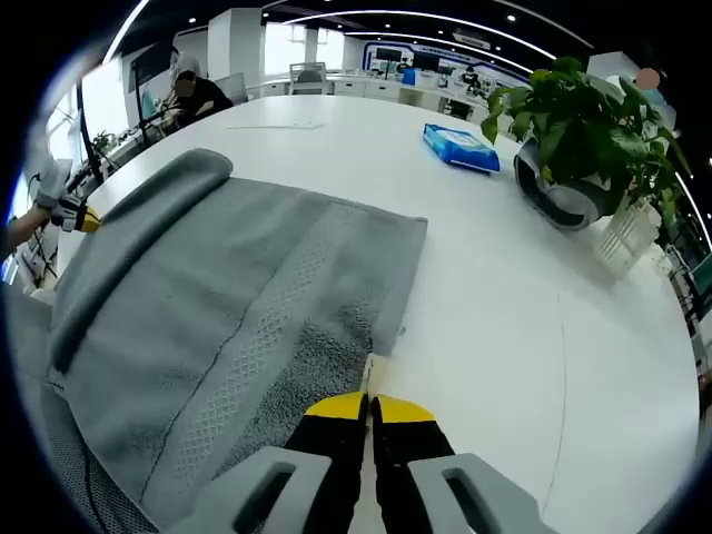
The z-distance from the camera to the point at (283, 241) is 17.5 cm.
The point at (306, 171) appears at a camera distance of 27.3 cm.
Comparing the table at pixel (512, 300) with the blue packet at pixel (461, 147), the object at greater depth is the blue packet.
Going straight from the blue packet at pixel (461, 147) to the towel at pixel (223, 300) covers 39.0 cm.
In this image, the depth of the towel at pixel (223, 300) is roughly 13.7 cm.
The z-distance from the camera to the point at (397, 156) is 33.2 cm.
